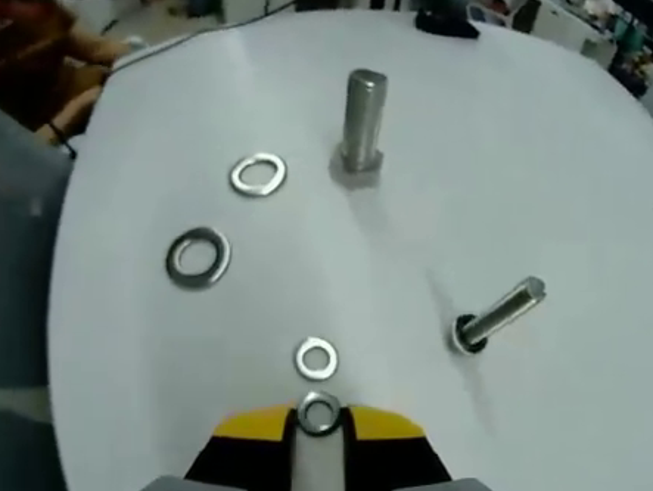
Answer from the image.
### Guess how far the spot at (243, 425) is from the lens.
Estimated at 80 mm.

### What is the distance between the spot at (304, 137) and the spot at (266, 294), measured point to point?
It's about 115 mm.

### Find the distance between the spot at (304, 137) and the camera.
About 206 mm from the camera.

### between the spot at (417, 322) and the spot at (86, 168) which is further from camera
I'd go with the spot at (86, 168).

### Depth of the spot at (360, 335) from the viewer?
Around 137 mm.

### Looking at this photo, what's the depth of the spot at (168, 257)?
153 mm from the camera.

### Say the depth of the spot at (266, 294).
Its depth is about 146 mm.

